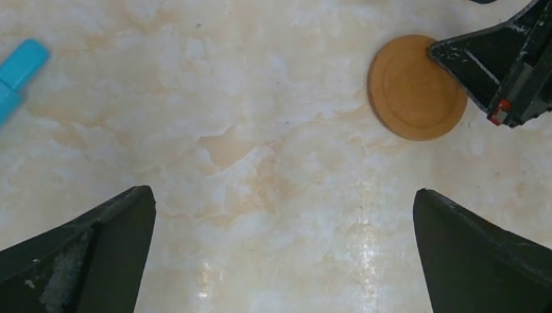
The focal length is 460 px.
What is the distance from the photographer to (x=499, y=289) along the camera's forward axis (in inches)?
3.54

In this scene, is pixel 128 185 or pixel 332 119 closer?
pixel 128 185

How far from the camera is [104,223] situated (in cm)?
11.2

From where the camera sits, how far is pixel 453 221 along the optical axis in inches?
4.51

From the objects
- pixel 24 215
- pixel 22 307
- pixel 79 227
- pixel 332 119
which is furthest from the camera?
pixel 332 119

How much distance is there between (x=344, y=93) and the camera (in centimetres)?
37.4

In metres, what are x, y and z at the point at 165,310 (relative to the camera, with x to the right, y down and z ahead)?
(-0.081, 0.112, 0.339)

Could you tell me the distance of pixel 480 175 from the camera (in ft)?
1.293

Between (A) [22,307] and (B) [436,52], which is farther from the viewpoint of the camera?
(B) [436,52]

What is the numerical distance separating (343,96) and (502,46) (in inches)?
4.81

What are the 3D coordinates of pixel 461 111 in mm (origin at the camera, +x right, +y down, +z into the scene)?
(159, -38, 390)

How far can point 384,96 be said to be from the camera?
37.6 cm

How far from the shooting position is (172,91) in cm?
34.8

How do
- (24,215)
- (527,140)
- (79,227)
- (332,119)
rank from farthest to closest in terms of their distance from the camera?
1. (527,140)
2. (332,119)
3. (24,215)
4. (79,227)

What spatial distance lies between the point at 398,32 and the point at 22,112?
0.301 m

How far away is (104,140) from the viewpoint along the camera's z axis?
337mm

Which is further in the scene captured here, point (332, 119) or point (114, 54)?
point (332, 119)

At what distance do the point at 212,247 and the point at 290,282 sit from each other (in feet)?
0.217

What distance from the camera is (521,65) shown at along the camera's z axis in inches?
11.58

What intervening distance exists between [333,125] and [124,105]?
163 millimetres

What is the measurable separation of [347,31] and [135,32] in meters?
0.169

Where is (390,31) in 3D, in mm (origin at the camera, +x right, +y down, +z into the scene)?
(97, -106, 385)
